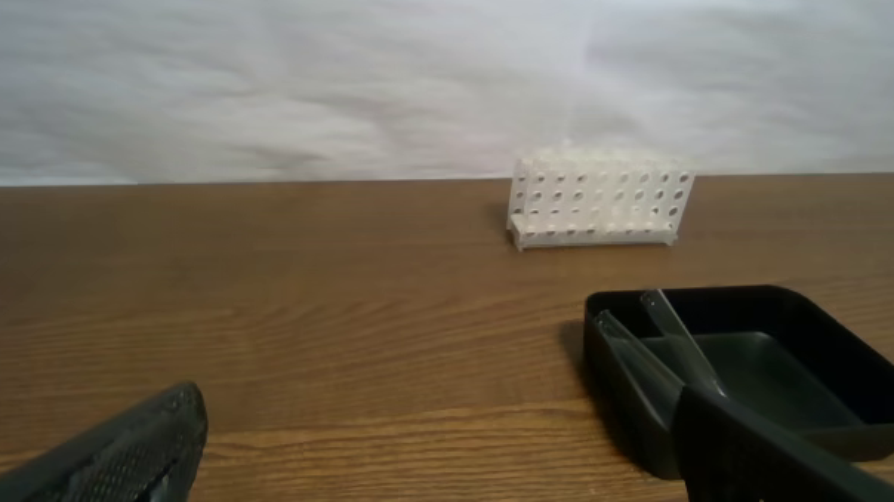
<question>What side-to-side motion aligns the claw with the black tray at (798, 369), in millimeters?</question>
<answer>Something like 262mm right.</answer>
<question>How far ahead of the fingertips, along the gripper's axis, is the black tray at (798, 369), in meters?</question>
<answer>Approx. 0.224m.</answer>
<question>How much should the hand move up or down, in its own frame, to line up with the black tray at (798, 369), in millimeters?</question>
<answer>Shift 177mm down.</answer>
